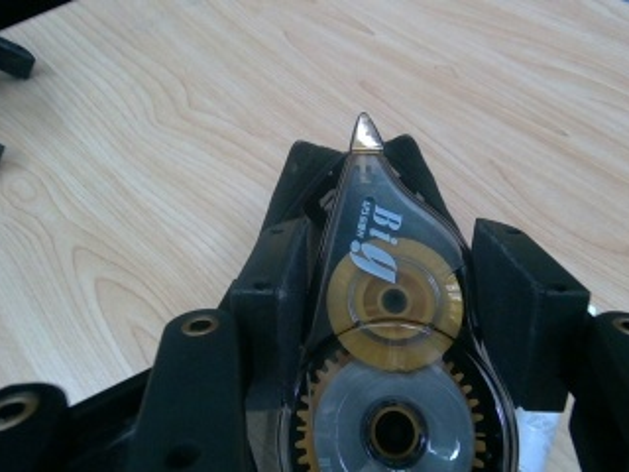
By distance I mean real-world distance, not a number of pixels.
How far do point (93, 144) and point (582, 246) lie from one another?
0.32m

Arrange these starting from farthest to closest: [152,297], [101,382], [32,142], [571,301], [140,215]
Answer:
[32,142], [140,215], [152,297], [101,382], [571,301]

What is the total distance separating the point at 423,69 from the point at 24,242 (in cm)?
29.5

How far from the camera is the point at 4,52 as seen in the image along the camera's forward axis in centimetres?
33.0

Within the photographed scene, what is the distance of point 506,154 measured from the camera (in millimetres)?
276

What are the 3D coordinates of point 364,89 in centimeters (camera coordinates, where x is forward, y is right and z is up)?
(31.8, 3.8, 11.0)

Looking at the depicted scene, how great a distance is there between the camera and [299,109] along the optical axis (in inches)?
12.24

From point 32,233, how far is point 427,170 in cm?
23.3

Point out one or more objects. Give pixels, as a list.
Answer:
- black holder (299, 181)
- correction tape dispenser (388, 325)

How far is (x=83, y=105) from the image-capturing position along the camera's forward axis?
0.33 m

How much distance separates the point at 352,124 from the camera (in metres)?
0.30

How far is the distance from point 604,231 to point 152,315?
26.1 cm

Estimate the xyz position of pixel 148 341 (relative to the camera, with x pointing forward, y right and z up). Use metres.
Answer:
(0.225, -0.084, -0.054)

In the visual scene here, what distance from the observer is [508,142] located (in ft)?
0.92

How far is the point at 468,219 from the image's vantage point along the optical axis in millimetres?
250

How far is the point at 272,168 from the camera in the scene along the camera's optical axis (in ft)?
0.93

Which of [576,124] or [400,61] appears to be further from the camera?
[400,61]

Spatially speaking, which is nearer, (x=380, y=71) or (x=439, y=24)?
(x=380, y=71)
